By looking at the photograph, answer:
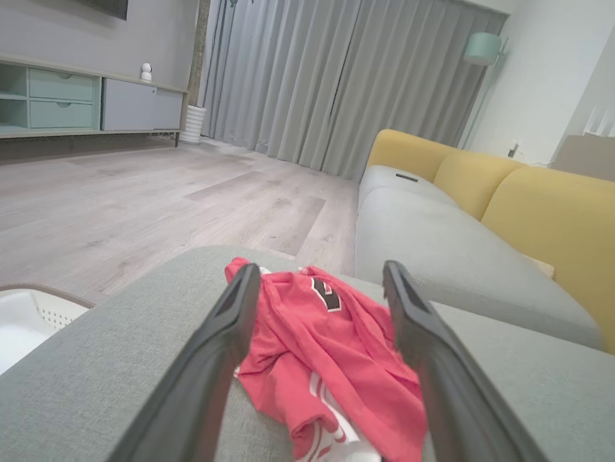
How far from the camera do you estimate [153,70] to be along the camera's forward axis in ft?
9.41

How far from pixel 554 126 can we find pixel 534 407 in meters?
2.07

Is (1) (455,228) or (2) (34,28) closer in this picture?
(1) (455,228)

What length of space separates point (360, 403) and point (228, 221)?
145.3 centimetres

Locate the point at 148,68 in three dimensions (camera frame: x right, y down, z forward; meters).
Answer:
(-1.360, -1.391, 2.757)

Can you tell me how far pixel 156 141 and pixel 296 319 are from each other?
3178 millimetres

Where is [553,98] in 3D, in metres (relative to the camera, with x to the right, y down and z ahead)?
(1.530, -0.826, 1.874)

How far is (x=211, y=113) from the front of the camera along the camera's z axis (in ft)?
12.88

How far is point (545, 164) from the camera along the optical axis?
175.3 centimetres

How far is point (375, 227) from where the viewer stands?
3.587 feet

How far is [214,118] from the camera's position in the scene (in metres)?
3.94

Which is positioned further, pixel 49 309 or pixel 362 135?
pixel 362 135

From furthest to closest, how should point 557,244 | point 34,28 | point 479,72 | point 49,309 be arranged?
1. point 479,72
2. point 34,28
3. point 557,244
4. point 49,309

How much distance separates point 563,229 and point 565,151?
2.992ft

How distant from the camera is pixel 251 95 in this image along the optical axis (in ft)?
12.46

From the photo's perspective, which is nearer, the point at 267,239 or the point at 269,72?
the point at 267,239

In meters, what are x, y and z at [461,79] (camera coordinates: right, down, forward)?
(1.686, -1.661, 3.395)

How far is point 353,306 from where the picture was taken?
1.103 feet

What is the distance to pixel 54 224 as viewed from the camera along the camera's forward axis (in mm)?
1148

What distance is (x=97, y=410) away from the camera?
0.727 feet

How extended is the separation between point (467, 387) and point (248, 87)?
414.7 cm

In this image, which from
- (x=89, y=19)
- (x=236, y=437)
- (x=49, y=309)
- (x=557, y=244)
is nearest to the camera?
(x=236, y=437)

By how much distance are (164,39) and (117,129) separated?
1282 mm
